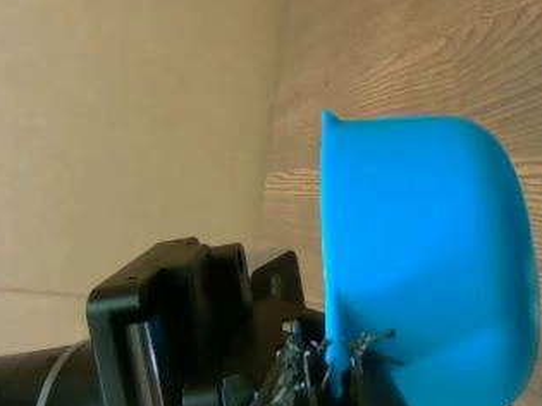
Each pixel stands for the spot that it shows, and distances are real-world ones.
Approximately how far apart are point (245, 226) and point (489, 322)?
0.796 meters

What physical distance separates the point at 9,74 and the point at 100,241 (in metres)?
0.247

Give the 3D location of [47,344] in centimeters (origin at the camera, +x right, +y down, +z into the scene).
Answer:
(-29.2, 18.6, 79.6)

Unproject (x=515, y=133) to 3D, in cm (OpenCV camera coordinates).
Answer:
(18.5, -5.2, 40.0)

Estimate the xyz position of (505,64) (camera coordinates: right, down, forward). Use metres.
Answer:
(0.186, -0.110, 0.418)

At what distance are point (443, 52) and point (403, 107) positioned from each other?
0.244 ft

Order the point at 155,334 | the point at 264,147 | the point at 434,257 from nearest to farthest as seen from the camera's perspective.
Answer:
the point at 434,257 < the point at 155,334 < the point at 264,147

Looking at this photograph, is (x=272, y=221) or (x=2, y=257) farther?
(x=272, y=221)

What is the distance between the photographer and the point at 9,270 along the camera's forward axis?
77.0 centimetres

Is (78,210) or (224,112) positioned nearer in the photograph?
(78,210)

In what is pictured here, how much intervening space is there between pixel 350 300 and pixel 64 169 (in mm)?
739

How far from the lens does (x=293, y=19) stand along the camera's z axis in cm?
90.7

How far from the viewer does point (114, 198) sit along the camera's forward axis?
2.684 ft

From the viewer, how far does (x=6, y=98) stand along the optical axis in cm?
75.3

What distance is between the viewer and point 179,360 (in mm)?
143

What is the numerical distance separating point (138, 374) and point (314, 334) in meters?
0.058

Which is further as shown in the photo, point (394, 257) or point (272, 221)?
point (272, 221)

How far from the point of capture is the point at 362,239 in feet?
0.376

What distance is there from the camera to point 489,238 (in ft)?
0.369

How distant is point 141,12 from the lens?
81.6 cm

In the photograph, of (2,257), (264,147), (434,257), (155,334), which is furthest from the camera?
(264,147)

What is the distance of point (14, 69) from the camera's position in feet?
2.476

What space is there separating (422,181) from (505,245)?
0.87 inches
